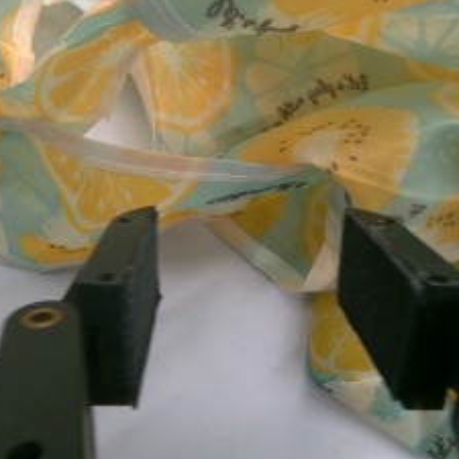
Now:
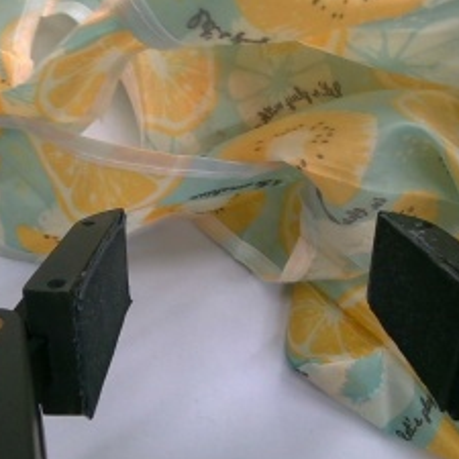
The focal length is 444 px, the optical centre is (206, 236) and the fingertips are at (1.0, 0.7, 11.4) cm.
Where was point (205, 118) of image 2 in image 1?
[221, 115]
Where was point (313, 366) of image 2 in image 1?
[339, 383]
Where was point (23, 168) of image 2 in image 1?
[26, 172]
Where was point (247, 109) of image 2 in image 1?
[266, 104]
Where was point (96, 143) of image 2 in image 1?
[103, 146]
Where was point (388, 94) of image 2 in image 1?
[424, 88]
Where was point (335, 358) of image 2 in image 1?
[363, 375]
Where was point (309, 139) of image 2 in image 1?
[340, 139]
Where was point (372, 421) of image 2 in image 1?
[401, 440]
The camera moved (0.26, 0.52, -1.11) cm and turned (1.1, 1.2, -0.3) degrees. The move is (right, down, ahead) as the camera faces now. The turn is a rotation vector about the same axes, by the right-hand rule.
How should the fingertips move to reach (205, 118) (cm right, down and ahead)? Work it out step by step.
Match in image 1: (221, 115)
Lens distortion: small
Corrected for the turn = (221, 115) rotated by (-1.1, -1.2, 0.3) degrees = (212, 124)
Disparity in x = 212 − 205 = 7 px, too small to triangulate
Depth ≈ 17.4 cm
Right of the camera = (x − centre x) × depth ÷ focal length = (205 − 206) × 17.4 ÷ 444 = 0.0 cm
Down from the camera = (y − centre y) × depth ÷ focal length = (118 − 236) × 17.4 ÷ 444 = -4.6 cm
From the fingertips = (right, down, depth) − fingertips = (0.0, -4.6, 17.4) − (1.0, 0.7, 11.4) = (-1.0, -5.3, 6.0) cm
Between the fingers? no
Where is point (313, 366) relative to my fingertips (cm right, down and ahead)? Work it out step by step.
Match in image 1: (339, 383)
Lens distortion: small
Corrected for the turn = (339, 383) rotated by (-1.1, -1.2, 0.3) degrees = (329, 392)
Disparity in y = 392 − 366 = 26 px
Pixels from centre = 392 − 236 = 156 px
Depth = (focal length × move down − pixels from centre × move ahead) ÷ disparity = (444 × 0.52 − 156 × (-1.11)) ÷ 26 = (230.88 − (-173.16)) ÷ 26 = 404.04 ÷ 26 = 15.5 cm
Right of the camera = (x − centre x) × depth ÷ focal length = (313 − 206) × 15.5 ÷ 444 = 3.7 cm
Down from the camera = (y − centre y) × depth ÷ focal length = (366 − 236) × 15.5 ÷ 444 = 4.5 cm
From the fingertips = (right, down, depth) − fingertips = (3.7, 4.5, 15.5) − (1.0, 0.7, 11.4) = (2.7, 3.8, 4.1) cm
Between the fingers? no
